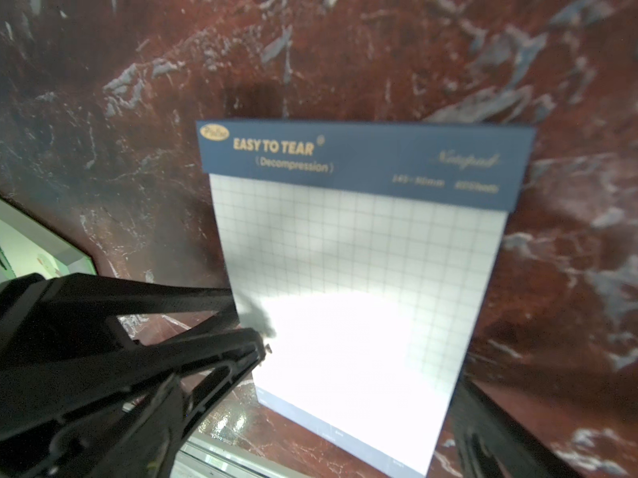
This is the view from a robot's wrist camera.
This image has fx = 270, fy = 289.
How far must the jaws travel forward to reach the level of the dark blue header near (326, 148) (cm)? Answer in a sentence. The along-axis distance from the fingertips to the dark blue header near (326, 148) works out to 1.2cm.
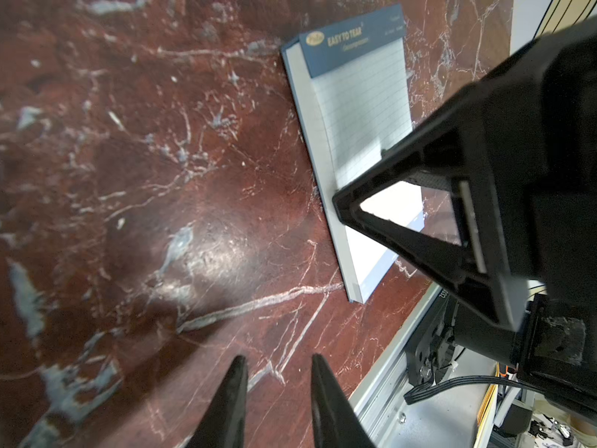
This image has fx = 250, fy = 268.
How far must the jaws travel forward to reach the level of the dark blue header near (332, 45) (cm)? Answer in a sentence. The along-axis distance from the fingertips to the dark blue header near (332, 45) works out to 8.2cm.
